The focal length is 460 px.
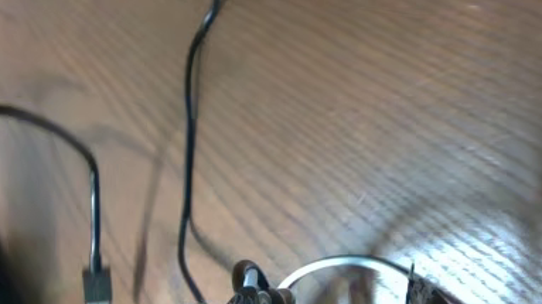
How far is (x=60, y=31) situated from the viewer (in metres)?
0.35

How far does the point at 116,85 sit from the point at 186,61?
70 mm

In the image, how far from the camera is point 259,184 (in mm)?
206

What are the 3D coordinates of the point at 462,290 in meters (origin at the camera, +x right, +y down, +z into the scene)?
(0.062, 0.045, 0.141)

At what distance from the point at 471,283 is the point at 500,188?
32 millimetres

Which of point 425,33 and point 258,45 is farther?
point 258,45

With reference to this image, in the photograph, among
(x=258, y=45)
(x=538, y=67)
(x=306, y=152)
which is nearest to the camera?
(x=538, y=67)

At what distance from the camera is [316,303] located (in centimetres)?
18.2

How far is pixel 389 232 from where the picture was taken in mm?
160

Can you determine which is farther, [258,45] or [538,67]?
[258,45]

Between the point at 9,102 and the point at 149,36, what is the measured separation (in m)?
0.22

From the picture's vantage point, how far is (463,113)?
142mm

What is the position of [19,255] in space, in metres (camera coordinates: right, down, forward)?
(-0.210, 0.088, 0.407)

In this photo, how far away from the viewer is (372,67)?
166 millimetres

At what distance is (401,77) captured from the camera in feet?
0.52

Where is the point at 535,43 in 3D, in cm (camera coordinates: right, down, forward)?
(7.7, -3.2, 12.7)

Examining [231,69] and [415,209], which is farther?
[231,69]

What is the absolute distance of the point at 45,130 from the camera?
14.49 inches

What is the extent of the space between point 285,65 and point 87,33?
184mm

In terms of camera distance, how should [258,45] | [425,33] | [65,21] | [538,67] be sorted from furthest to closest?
[65,21], [258,45], [425,33], [538,67]

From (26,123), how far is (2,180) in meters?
0.07

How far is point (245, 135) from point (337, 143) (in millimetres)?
52

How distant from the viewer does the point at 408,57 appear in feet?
0.51
